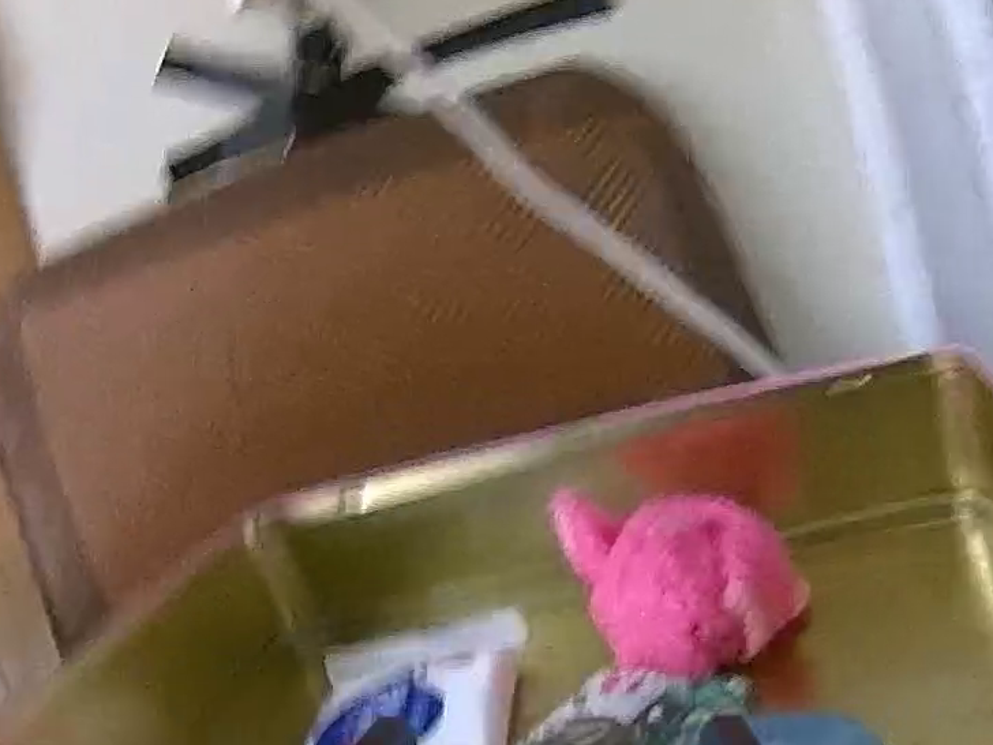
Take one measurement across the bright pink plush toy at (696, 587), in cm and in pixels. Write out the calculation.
Real size ≈ 7.6 cm
Endpoints: (581, 585), (809, 589)
Size in pixels = sqrt((809 - 581)^2 + (589 - 585)^2) = 228 px
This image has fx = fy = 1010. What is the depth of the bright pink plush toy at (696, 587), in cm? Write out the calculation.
Distance from the camera = focal length * real size / size in pixels = 1010 * 7.6 / 228 = 33.7 cm
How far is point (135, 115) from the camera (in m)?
0.453
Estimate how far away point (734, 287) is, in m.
0.488
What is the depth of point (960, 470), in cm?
35.7
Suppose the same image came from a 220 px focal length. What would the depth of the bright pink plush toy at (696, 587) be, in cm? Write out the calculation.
Distance from the camera = focal length * real size / size in pixels = 220 * 7.6 / 228 = 7.3 cm
